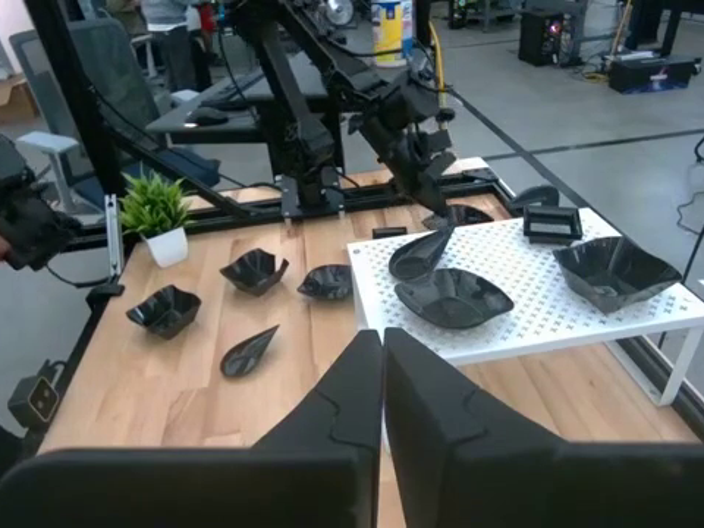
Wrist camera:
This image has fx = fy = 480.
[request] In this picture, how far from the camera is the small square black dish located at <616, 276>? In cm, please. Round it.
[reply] It's 48 cm away.
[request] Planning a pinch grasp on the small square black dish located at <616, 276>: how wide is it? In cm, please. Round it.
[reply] Around 9 cm across.
